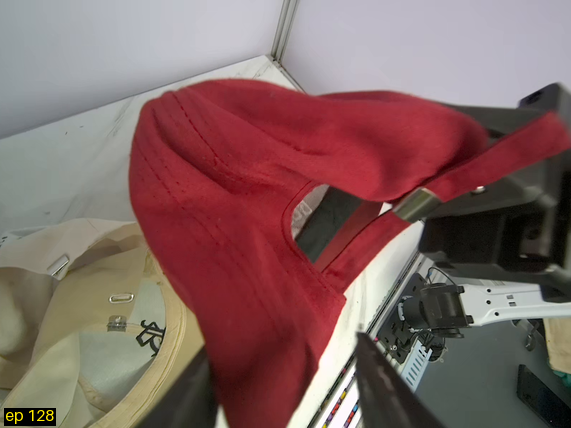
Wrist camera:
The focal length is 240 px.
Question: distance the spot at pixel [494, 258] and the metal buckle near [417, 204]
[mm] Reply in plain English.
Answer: Roughly 49 mm.

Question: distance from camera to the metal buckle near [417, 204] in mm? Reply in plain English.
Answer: About 123 mm.

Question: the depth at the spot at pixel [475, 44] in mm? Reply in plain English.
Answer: I'd say 476 mm.

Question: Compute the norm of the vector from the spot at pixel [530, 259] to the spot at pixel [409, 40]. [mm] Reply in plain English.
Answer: approx 614 mm

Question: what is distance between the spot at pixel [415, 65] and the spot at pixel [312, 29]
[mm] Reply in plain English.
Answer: 321 mm or so.

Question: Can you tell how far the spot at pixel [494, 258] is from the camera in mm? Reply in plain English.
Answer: Somewhere near 123 mm.

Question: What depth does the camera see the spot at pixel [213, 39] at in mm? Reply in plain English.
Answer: The spot at pixel [213, 39] sits about 617 mm away.

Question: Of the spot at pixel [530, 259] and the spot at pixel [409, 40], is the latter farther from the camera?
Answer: yes

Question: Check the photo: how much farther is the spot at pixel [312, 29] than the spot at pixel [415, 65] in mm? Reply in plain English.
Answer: Just about 132 mm.

